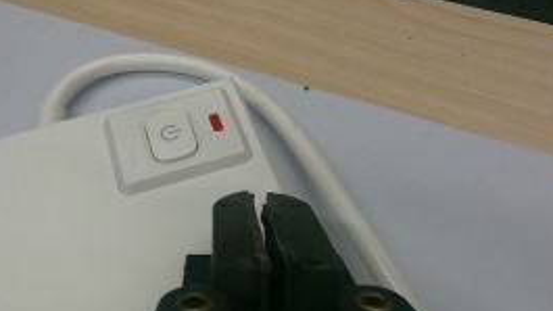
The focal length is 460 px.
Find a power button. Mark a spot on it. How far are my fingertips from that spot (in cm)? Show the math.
Where the fingertips would meet: at (254, 232), depth ≈ 11.2 cm
Power button: at (172, 138), depth ≈ 13.0 cm
Ahead = object depth - fingertip depth = 13.0 - 11.2 = 1.8 cm
Right of the fingertips ≈ -2.2 cm
Down from the fingertips ≈ -2.6 cm
Distance = √(ahead² + right² + down²) = √(1.8² + (-2.2)² + (-2.6)²) = 3.9 cm
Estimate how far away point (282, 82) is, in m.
0.176
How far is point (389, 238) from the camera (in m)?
0.142
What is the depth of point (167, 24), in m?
0.226
